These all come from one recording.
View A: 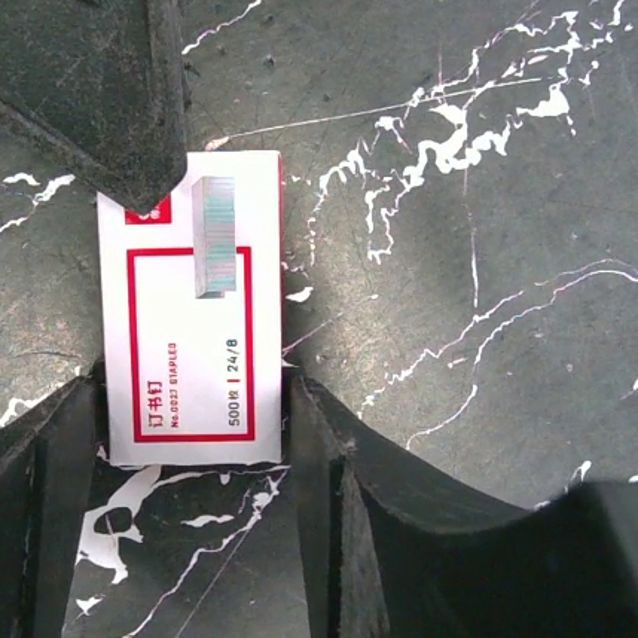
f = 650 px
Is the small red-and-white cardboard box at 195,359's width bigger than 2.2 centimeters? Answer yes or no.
Yes
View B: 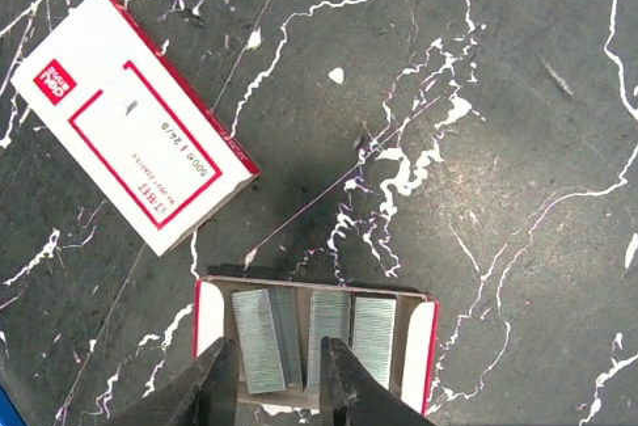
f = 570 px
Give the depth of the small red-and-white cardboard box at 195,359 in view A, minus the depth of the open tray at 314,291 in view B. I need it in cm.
-3.4 centimeters
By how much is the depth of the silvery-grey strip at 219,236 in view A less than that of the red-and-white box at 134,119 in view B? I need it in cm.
2.8 centimeters
